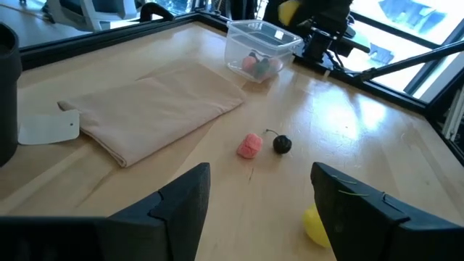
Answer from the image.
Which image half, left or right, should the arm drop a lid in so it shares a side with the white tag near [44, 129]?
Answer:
left
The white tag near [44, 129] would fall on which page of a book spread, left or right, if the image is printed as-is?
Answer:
left
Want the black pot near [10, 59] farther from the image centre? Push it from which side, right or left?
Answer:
right
